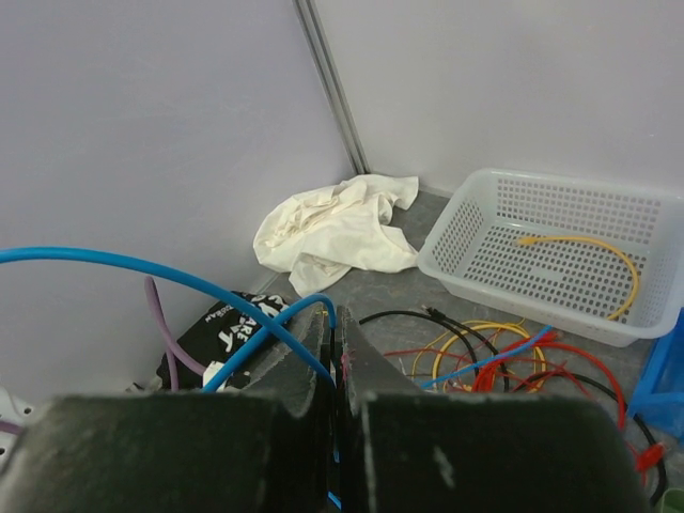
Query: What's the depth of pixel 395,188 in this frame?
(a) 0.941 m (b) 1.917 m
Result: a
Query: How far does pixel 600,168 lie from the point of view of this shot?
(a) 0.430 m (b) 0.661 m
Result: b
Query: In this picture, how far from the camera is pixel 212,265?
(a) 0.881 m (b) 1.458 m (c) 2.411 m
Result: a
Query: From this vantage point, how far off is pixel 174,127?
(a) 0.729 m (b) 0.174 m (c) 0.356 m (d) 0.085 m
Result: a
